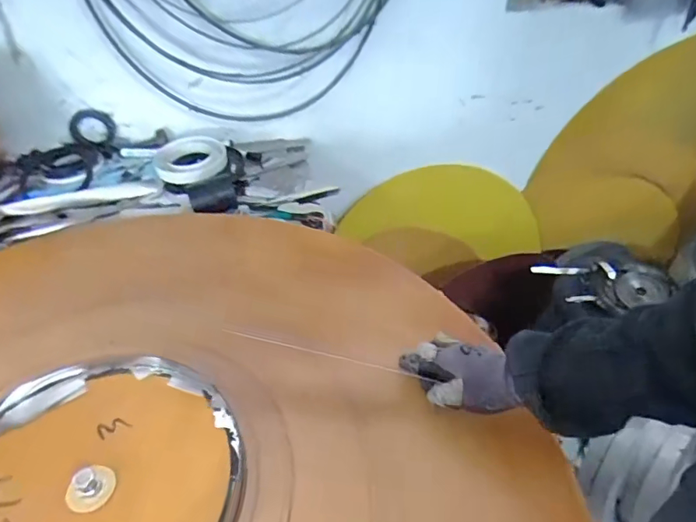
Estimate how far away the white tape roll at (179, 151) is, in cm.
100.2
